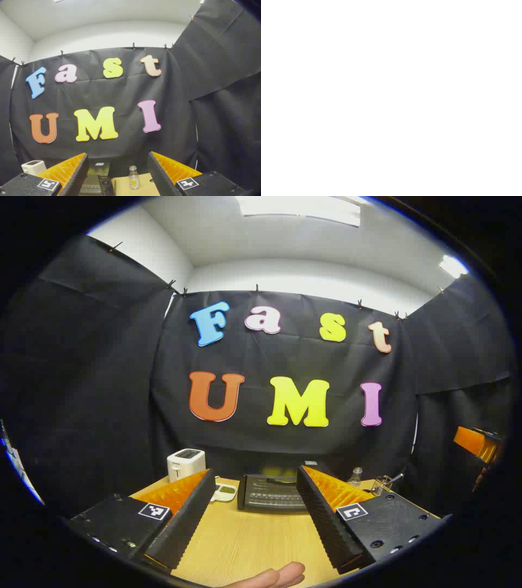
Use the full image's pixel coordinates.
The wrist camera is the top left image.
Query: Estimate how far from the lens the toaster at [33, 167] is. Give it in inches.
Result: 18.0 in
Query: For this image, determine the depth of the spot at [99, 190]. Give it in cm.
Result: 40.8 cm
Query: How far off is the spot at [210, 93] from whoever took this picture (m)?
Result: 0.742 m
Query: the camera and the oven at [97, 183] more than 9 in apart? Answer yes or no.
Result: yes
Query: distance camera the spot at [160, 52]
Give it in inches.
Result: 47.5 in
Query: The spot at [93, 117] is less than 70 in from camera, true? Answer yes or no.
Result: yes
